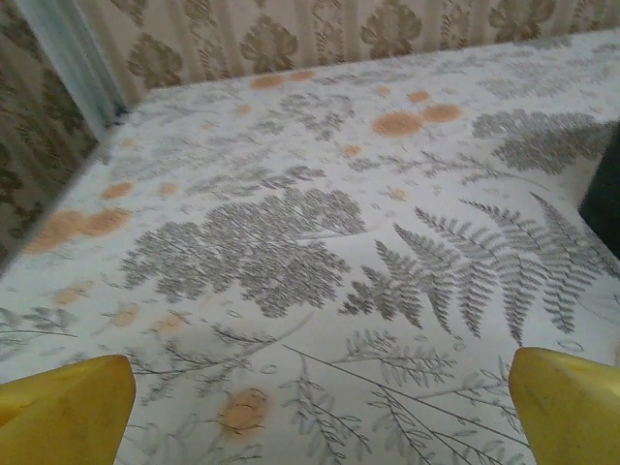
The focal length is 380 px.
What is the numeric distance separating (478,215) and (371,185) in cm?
7.3

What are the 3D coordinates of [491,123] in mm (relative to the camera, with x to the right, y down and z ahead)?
(143, -88, 301)

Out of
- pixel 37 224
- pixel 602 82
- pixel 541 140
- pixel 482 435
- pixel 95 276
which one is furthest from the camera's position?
pixel 602 82

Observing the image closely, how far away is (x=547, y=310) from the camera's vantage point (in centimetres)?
17.7

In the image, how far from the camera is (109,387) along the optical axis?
0.282 feet

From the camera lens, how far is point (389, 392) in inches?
6.29

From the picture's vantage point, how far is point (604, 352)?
15.9 centimetres

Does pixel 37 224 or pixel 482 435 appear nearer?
pixel 482 435

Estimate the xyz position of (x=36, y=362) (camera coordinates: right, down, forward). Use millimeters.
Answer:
(-145, 68, 195)

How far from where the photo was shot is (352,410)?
15.7cm

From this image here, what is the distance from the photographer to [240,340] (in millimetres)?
188

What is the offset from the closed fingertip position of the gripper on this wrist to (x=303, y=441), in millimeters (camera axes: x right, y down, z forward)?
(-6, 49, 57)

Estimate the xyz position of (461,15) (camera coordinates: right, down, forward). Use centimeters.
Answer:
(16.4, -24.1, 41.4)

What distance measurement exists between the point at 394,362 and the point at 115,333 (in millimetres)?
147

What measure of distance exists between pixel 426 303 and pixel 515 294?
44 mm

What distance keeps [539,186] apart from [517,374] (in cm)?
18.8

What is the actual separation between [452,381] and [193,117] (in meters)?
0.343

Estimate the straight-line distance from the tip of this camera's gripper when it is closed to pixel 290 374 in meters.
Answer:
0.085

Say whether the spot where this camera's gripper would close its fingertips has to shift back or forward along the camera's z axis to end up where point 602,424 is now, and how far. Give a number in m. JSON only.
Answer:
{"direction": "back", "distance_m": 0.029}

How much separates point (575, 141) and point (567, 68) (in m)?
0.133

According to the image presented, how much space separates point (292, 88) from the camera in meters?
0.405

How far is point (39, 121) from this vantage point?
0.391 metres

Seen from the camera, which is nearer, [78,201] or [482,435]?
[482,435]

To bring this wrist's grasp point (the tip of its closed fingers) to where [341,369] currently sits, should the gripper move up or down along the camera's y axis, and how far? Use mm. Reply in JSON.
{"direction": "down", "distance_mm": 27}

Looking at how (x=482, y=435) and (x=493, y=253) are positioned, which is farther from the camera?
(x=493, y=253)

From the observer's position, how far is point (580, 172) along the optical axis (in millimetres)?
243

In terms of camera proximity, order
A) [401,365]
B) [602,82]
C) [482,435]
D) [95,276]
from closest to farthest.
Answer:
[482,435] < [401,365] < [95,276] < [602,82]
